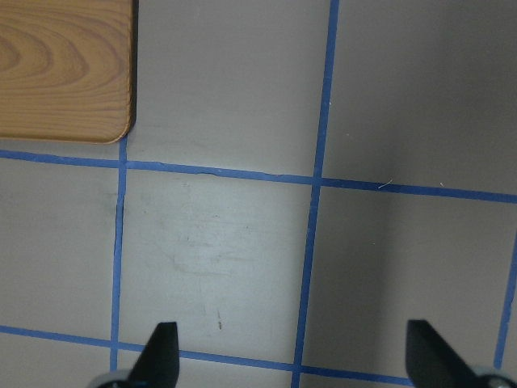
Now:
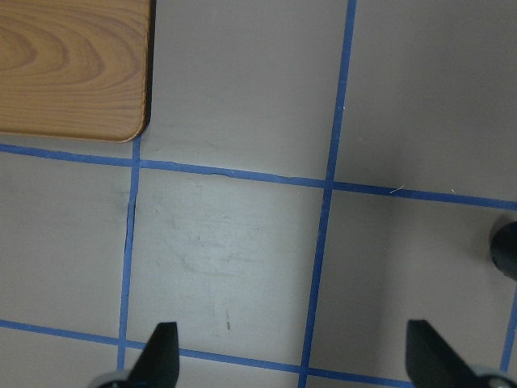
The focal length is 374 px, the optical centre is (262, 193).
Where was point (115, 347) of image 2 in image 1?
[108, 349]
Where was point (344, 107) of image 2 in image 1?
[330, 103]
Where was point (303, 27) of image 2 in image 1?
[286, 23]
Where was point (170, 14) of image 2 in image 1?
[153, 14]
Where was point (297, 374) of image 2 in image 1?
[290, 372]
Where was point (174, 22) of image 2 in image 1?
[157, 21]
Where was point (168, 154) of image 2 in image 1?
[155, 155]
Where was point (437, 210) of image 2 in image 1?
[426, 204]
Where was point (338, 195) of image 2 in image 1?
[326, 191]
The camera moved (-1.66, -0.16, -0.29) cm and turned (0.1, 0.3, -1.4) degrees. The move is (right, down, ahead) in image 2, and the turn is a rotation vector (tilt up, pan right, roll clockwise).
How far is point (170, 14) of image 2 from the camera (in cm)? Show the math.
In image 1: (153, 14)
Lens distortion: small
Corrected for the turn = (153, 14) rotated by (-0.1, -0.3, 1.4) degrees = (155, 12)
Parallax in x = 155 − 170 = -15 px
Pixels from centre = 155 − 262 = -107 px
Depth = (focal length × move right − pixels from centre × move ahead) / parallax = (374 × (-1.66) − (-107) × (-0.29)) / (-15) = (-620.84 − 31.03) / (-15) = -651.87 / (-15) = 43.5 cm
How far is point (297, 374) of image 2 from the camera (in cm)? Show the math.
In image 1: (290, 372)
Lens distortion: small
Corrected for the turn = (290, 372) rotated by (-0.1, -0.3, 1.4) degrees = (284, 373)
Parallax in x = 284 − 297 = -13 px
Pixels from centre = 284 − 262 = 22 px
Depth = (focal length × move right − pixels from centre × move ahead) / parallax = (374 × (-1.66) − 22 × (-0.29)) / (-13) = (-620.84 − (-6.38)) / (-13) = -614.46 / (-13) = 47.3 cm
